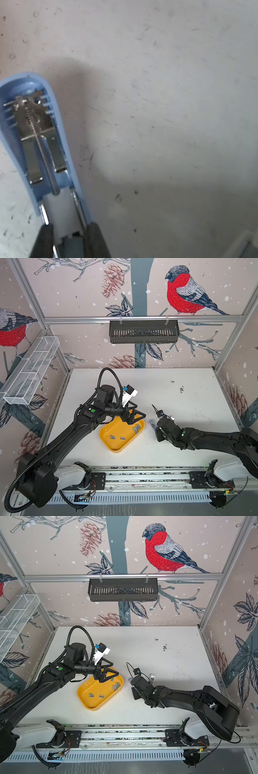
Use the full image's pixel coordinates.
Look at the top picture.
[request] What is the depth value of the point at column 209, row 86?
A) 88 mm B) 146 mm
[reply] B)
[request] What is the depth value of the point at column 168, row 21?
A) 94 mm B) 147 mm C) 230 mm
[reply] B)
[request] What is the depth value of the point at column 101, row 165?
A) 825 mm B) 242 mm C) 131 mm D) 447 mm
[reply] C)
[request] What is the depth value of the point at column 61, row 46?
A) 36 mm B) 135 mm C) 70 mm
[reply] B)
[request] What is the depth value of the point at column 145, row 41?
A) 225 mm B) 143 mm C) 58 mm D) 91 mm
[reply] B)
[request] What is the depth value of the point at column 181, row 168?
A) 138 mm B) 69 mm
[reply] A)
